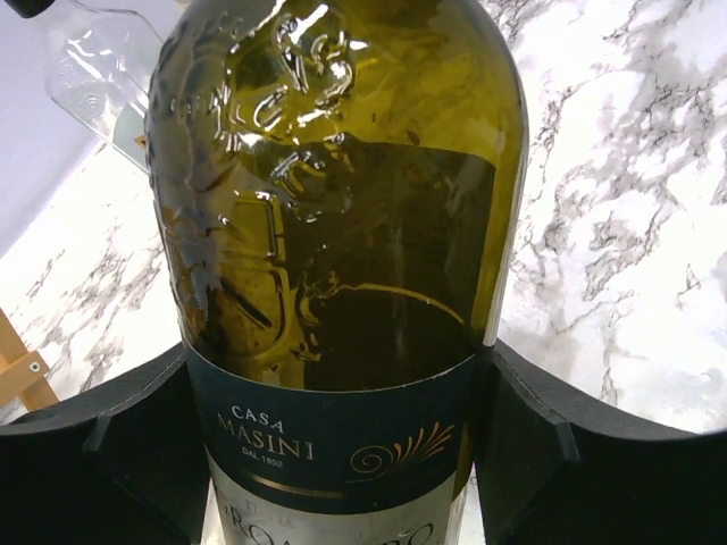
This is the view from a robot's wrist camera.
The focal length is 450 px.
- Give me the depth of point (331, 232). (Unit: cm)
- I'd estimate 7.4 centimeters.
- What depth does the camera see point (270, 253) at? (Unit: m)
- 0.075 meters.
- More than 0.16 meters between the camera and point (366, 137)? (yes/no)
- no
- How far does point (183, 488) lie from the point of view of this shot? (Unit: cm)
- I'd estimate 10.4 centimeters.
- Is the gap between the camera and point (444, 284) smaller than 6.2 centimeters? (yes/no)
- no
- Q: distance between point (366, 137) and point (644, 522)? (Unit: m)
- About 0.064 meters, straight-line.
